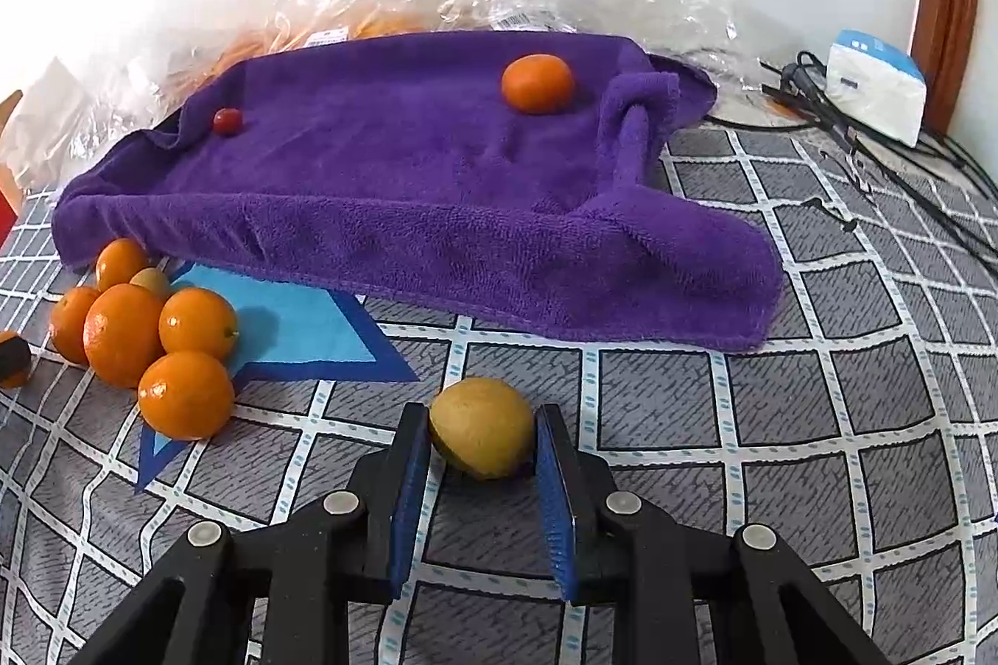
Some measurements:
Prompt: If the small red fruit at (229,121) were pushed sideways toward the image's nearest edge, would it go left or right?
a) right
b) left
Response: b)

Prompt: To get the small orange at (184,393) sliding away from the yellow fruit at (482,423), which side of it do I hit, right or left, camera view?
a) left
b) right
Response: b)

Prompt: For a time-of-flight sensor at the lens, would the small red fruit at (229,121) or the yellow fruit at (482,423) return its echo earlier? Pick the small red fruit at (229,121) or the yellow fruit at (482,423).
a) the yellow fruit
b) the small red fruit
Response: a)

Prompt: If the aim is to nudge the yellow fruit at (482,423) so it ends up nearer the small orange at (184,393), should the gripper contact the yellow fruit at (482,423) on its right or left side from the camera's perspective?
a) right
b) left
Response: a)

